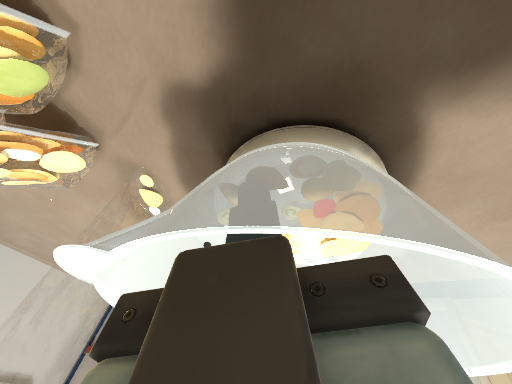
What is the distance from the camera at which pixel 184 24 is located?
13.0cm

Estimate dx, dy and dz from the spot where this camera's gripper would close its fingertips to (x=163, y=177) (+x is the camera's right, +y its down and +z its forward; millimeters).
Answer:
(-100, -19, 70)

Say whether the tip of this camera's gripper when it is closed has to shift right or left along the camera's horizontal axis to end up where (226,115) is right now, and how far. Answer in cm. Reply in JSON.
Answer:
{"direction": "left", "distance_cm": 2.3}

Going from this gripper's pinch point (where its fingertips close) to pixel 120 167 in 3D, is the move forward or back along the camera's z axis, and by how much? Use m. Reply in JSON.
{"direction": "forward", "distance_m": 0.069}

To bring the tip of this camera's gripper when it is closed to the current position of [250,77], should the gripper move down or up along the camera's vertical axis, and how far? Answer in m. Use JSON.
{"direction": "up", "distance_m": 0.082}

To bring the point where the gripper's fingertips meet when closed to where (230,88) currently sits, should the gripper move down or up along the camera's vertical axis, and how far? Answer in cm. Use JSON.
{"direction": "up", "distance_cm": 7.8}

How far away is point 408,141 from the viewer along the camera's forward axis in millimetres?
162

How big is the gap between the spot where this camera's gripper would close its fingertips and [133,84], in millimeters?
126

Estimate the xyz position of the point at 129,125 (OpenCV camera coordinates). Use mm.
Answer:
(-111, -58, 185)

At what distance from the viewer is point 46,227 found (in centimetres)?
35.5

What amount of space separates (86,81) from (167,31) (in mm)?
83

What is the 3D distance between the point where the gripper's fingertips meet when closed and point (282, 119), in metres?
0.06

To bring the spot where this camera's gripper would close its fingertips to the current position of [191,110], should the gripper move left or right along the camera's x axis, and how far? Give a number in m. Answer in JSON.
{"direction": "left", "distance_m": 0.052}

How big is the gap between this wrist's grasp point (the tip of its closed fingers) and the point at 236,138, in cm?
5.7

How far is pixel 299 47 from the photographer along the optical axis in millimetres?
129

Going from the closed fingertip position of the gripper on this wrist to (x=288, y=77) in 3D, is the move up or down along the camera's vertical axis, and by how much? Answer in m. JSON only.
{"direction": "up", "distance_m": 0.080}

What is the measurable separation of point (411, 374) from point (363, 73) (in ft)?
0.49

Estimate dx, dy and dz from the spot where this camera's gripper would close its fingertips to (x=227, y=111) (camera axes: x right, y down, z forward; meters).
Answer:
(-0.022, -0.066, 0.007)

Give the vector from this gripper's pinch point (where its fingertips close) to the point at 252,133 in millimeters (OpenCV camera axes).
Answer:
(-3, -52, 17)

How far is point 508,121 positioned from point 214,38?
20.2cm
